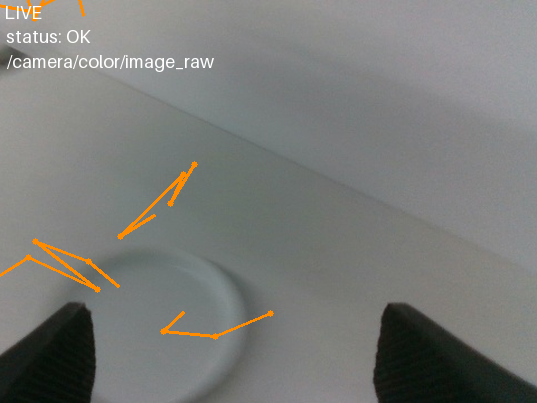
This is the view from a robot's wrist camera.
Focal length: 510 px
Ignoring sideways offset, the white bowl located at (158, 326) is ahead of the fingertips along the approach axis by 13 in.
